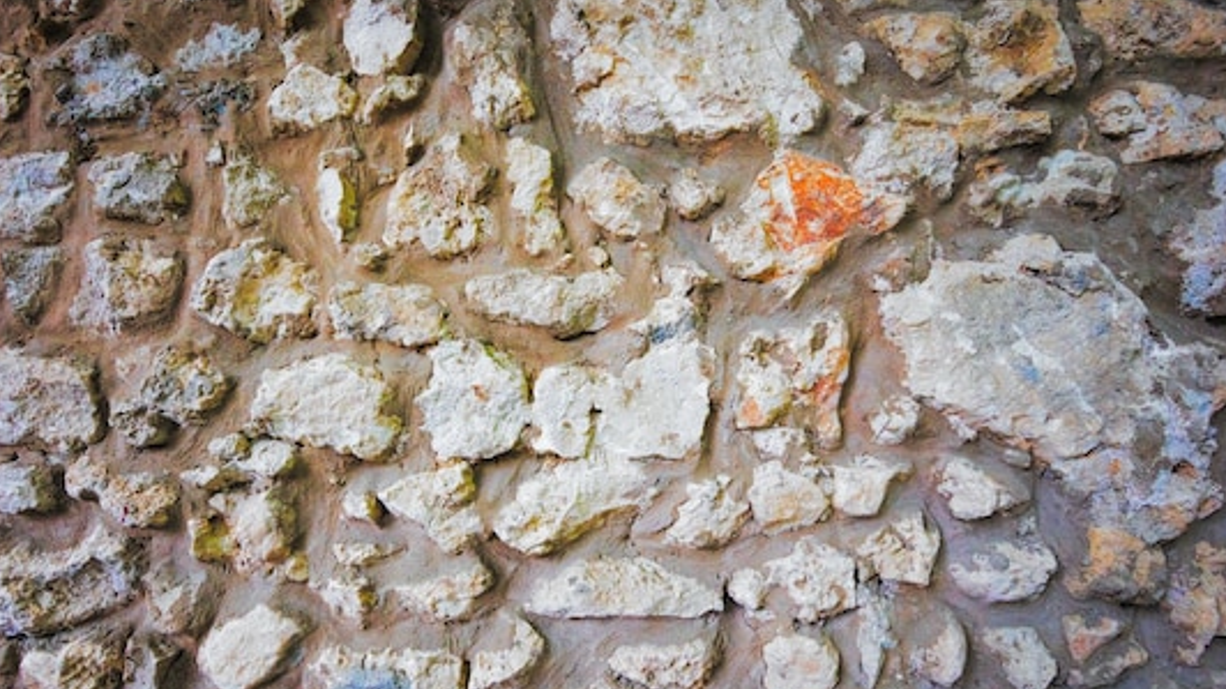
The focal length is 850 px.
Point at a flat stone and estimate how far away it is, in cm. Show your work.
Pixel: (1070, 379)
Edges: (922, 282), (1217, 489)
Apparent size = √((1217 - 922)² + (489 - 282)²) = 360 px
Physical size ≈ 44.6 cm
Distance from the camera = focal length × physical size / apparent size = 850 × 44.6 / 360 = 105.3 cm
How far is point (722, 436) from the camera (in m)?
1.107
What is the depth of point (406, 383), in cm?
113.6
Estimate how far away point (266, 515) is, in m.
1.117
